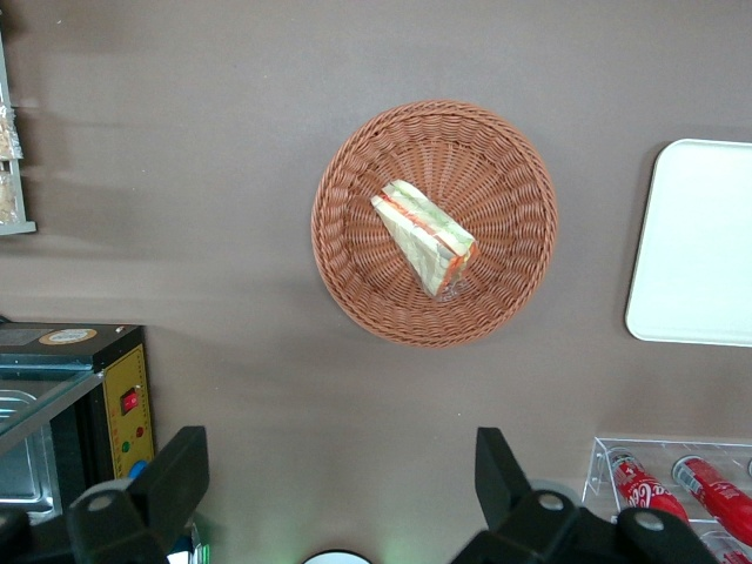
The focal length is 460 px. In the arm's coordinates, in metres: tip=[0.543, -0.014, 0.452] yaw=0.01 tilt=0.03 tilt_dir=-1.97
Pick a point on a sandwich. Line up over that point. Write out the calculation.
Sandwich: at (423, 237)
Where the gripper would land: (372, 262)
Error right in the picture: about 0.057 m
Error up in the picture: about 0.039 m
Picture right, in the arm's axes = (cos(yaw), sin(yaw)) = (cos(0.01), sin(0.01)) = (1.000, 0.010)
Picture up, in the arm's axes = (-sin(yaw), cos(yaw)) = (-0.010, 1.000)
Move = error right * picture right + error up * picture up = 0.057 * (1.000, 0.010) + 0.039 * (-0.010, 1.000) = (0.057, 0.040) m
Target = tip + move = (0.543, -0.014) + (0.057, 0.040) = (0.600, 0.026) m
Distance to move = sqrt(0.057^2 + 0.040^2) = 0.070 m
Already lined up (within 0.02 m)? 0.070 >= 0.02, so no
